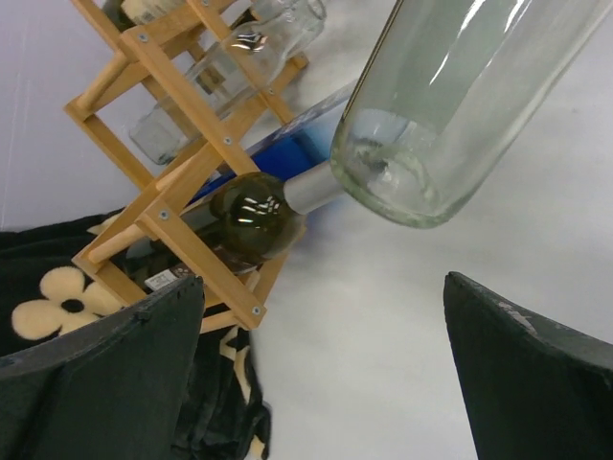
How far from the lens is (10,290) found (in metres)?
0.422

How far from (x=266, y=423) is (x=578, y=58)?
51.4 cm

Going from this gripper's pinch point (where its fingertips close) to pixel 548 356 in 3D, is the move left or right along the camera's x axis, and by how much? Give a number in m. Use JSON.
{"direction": "right", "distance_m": 0.041}

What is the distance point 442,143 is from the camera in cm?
18.6

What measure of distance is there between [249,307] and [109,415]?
0.814ft

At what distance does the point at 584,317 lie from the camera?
31.2cm

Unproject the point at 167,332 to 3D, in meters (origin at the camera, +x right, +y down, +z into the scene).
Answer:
(-0.038, 0.028, 0.115)

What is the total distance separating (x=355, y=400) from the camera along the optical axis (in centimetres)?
45.1

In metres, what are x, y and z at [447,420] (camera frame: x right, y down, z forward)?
(0.133, 0.179, 0.381)

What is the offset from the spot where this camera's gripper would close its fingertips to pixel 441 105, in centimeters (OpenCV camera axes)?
(5.3, -7.3, 2.8)

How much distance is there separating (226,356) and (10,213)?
339 millimetres

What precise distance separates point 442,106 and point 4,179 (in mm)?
574

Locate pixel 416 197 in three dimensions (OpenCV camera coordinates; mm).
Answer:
(55, -16, 204)

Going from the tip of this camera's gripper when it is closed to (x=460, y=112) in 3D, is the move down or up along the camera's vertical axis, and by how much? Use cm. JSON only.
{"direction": "up", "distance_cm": 7.0}

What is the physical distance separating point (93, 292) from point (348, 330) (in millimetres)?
280

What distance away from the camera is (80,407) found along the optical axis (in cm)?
7.5

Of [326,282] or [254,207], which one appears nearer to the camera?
[254,207]

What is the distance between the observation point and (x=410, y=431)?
0.406m

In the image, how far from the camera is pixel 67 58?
56.7 centimetres

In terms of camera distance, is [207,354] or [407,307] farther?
[207,354]

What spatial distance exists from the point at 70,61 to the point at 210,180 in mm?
344

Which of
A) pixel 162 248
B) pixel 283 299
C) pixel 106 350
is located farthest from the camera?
pixel 283 299

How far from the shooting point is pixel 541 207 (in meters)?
0.337

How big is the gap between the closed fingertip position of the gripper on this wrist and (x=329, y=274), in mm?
338

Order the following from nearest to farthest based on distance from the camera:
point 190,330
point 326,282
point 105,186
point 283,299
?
1. point 190,330
2. point 326,282
3. point 283,299
4. point 105,186

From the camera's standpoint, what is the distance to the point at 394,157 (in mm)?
196

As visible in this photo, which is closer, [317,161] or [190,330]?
[190,330]
